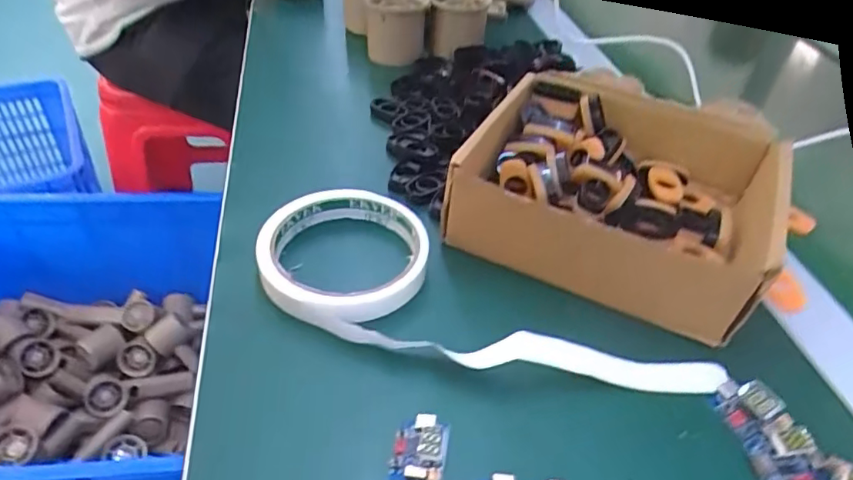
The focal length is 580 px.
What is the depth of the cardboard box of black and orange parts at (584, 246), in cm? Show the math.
Opposite edges: (465, 142), (783, 264)
True size ≈ 20.4 cm
Apparent size = √((783 − 465)² + (264 − 142)²) = 341 px
Depth = focal length × true size ÷ apparent size = 580 × 20.4 ÷ 341 = 34.7 cm
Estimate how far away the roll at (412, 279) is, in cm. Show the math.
Opposite edges: (284, 204), (716, 392)
True size ≈ 24.4 cm
Apparent size = √((716 − 284)² + (392 − 204)²) = 471 px
Depth = focal length × true size ÷ apparent size = 580 × 24.4 ÷ 471 = 30.0 cm
